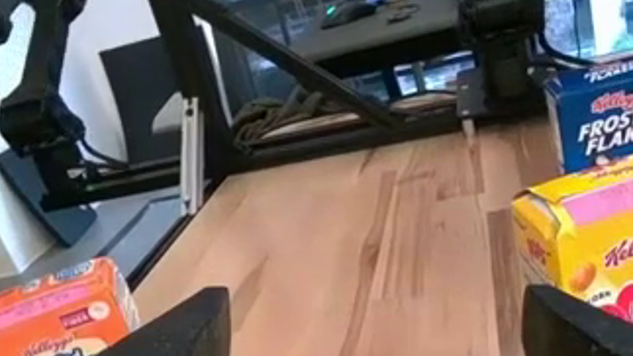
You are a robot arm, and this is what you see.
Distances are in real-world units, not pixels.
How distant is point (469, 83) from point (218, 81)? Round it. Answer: 31 cm
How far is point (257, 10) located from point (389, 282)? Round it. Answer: 159 cm
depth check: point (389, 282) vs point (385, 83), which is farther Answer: point (385, 83)
